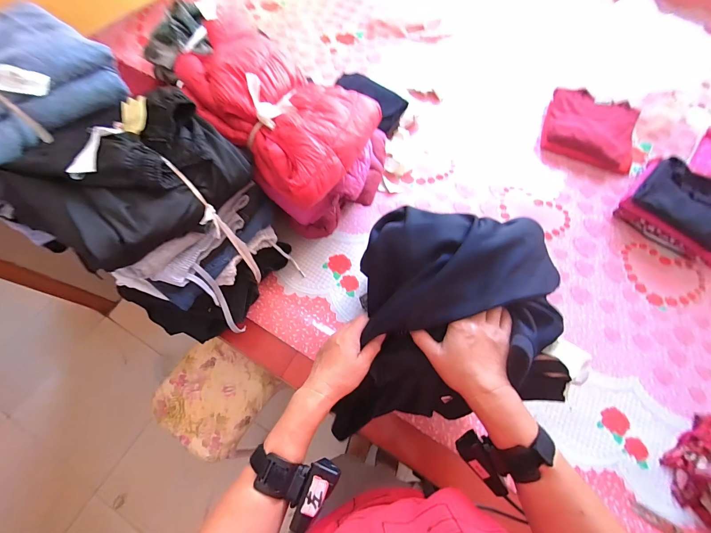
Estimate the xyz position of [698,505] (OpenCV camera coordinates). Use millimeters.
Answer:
(647, 451, 577)

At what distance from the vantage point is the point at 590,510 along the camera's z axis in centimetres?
31.0

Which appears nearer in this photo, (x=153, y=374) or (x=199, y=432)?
(x=199, y=432)

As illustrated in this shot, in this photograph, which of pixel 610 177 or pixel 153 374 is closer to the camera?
pixel 610 177

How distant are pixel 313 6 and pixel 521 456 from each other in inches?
58.24

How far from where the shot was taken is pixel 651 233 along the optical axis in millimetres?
770

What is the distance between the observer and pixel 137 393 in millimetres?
1309

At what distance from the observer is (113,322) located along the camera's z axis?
141.6cm

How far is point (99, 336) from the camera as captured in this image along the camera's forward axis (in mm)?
1405

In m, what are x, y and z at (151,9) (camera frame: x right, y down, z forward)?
(-0.659, -0.831, 0.988)

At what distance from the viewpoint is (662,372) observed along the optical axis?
26.87 inches

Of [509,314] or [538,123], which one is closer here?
[509,314]

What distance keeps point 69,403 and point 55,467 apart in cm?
23.4

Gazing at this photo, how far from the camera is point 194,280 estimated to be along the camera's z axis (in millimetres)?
519

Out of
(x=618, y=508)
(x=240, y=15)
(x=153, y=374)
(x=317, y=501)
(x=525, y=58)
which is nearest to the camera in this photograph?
(x=317, y=501)

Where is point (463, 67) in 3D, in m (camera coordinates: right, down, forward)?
(0.355, -0.651, 1.002)

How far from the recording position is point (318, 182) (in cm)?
53.3

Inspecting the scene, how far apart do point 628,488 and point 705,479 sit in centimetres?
12.5

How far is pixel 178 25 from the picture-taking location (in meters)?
0.847

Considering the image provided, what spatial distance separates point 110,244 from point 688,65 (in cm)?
156.7

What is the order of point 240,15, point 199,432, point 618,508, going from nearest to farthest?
point 618,508
point 199,432
point 240,15

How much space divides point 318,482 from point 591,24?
1.505m

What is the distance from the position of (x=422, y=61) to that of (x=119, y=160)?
101.2cm
